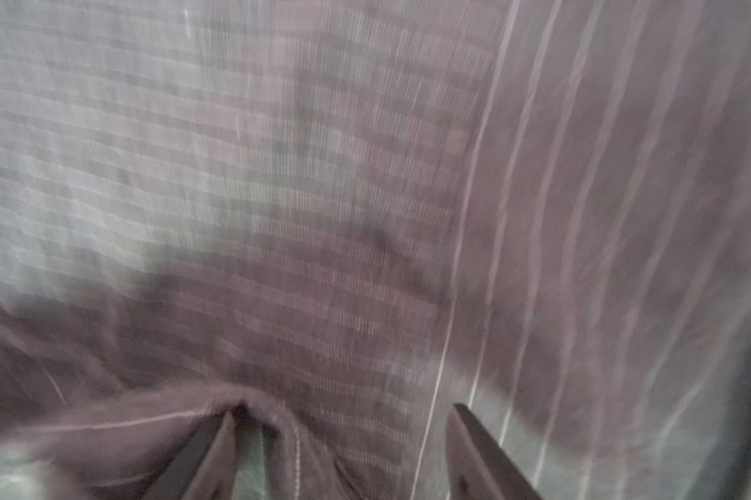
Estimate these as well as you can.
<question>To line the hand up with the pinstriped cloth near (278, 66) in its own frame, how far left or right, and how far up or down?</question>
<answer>left 0.017m and up 0.075m</answer>
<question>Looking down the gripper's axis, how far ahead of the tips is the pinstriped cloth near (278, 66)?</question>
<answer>0.055m</answer>
